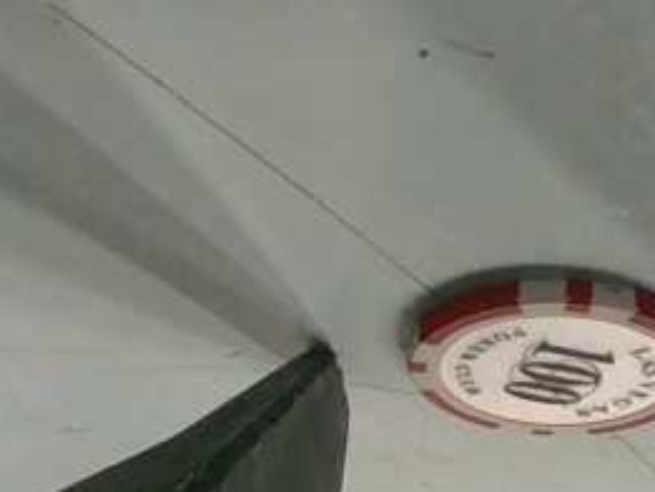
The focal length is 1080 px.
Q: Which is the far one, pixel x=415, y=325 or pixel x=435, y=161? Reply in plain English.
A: Pixel x=415, y=325 is more distant.
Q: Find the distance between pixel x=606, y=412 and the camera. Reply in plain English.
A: Looks like 0.150 m.
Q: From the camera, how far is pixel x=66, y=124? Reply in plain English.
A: Roughly 0.115 m.
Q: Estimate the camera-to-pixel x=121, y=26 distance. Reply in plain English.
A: 0.102 m, roughly.
